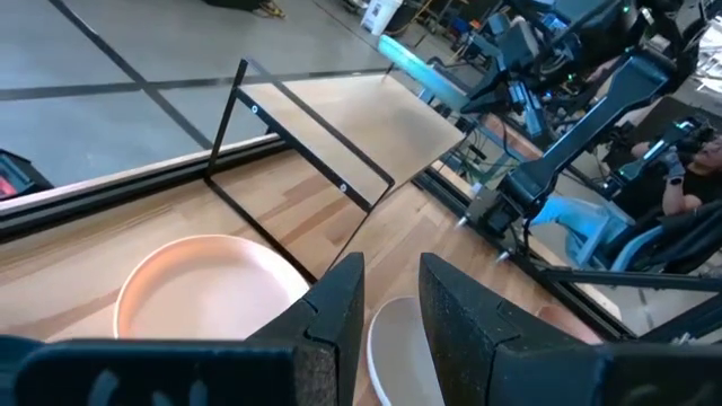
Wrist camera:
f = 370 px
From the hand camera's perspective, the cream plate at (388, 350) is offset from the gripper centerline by 252 mm down.
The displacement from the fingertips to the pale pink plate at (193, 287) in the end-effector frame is 182 mm to the left, 146 mm down and 218 mm forward.
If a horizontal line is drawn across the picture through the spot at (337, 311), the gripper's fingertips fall above it.
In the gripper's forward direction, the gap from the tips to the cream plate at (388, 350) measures 251 mm.
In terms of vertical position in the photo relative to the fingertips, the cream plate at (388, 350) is further down.
